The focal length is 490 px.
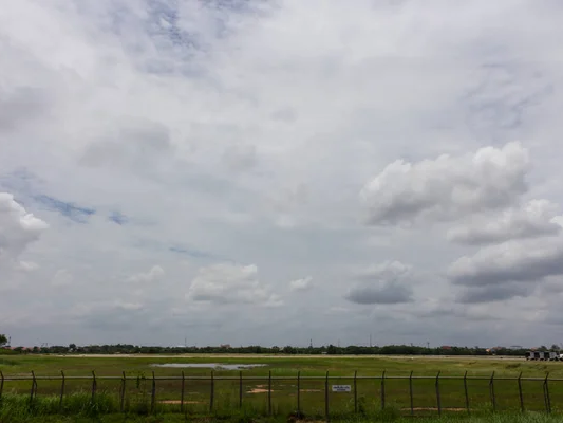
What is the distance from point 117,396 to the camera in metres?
28.5

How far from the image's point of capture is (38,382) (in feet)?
184

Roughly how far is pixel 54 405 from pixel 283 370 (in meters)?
46.2

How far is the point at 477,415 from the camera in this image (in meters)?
26.1

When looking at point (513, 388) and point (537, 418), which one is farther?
point (513, 388)

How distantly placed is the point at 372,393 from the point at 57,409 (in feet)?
82.9

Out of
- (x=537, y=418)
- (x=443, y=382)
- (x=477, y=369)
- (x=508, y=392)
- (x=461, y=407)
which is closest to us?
(x=537, y=418)

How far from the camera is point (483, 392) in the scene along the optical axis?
42.4m

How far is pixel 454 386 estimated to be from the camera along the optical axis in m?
50.6

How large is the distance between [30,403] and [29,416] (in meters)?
1.27

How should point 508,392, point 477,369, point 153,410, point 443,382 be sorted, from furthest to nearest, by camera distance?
point 477,369
point 443,382
point 508,392
point 153,410

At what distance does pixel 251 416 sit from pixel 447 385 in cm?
3370

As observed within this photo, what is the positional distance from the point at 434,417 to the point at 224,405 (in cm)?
1138

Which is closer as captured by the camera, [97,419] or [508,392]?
[97,419]

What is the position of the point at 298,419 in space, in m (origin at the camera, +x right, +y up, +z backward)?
(0.92, -11.18, -26.20)

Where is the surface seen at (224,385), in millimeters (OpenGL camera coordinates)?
(-5621, -17253, -48461)

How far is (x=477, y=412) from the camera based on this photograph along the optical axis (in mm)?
26681

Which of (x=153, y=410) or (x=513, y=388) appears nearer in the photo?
(x=153, y=410)

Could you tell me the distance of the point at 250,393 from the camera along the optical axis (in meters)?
40.8

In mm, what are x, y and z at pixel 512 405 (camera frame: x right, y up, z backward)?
(15991, -13439, -33306)

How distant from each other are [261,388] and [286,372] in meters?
20.1

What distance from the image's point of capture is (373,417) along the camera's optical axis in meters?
25.8

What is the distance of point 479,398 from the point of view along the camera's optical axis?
127 ft
